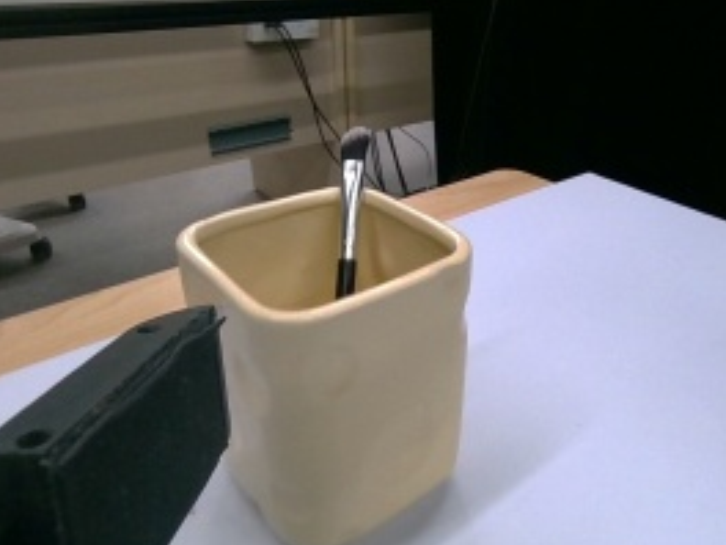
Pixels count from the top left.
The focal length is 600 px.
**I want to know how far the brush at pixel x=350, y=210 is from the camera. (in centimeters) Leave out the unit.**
23.8

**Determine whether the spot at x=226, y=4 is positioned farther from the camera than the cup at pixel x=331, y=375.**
Yes.

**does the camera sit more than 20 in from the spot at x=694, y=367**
No.

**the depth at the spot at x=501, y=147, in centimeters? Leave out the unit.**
150.6

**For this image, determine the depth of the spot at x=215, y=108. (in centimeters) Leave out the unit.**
143.2

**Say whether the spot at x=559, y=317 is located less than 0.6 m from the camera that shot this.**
Yes.

